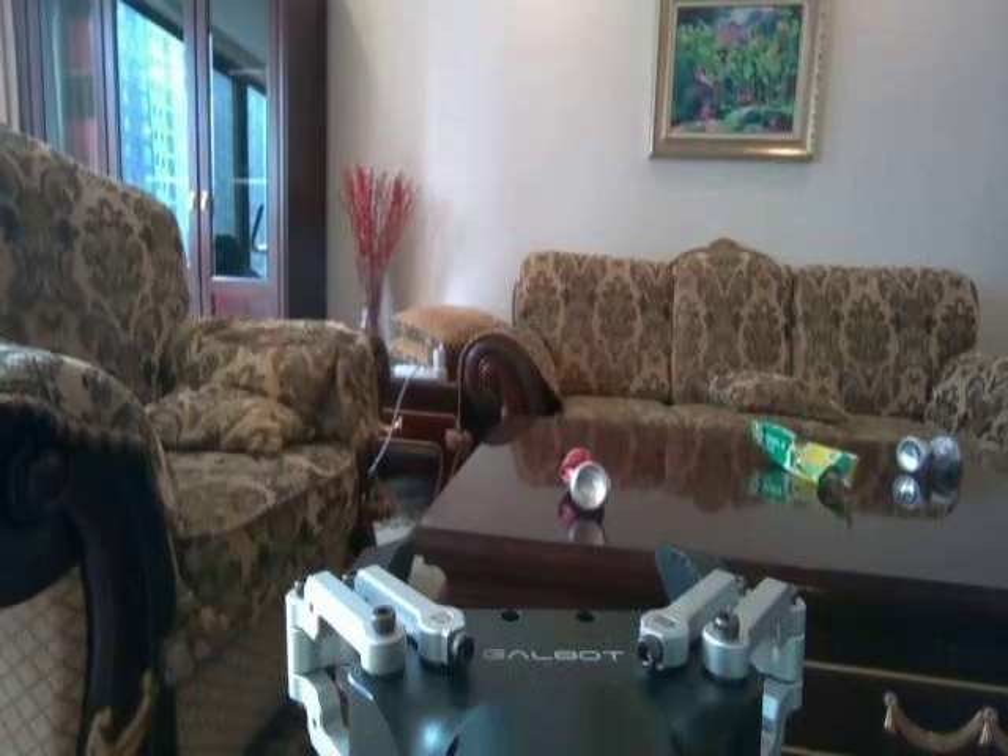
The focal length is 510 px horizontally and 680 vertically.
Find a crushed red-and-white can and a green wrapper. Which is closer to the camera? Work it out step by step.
Crushed red-and-white can: pixel (586, 479), depth ~ 74.1 cm
Green wrapper: pixel (807, 460), depth ~ 96.0 cm
Comparison: 74.1 < 96.0
Closer to the camera: crushed red-and-white can
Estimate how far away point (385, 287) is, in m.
2.87
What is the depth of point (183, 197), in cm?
262.0
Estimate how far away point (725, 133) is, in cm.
257.5
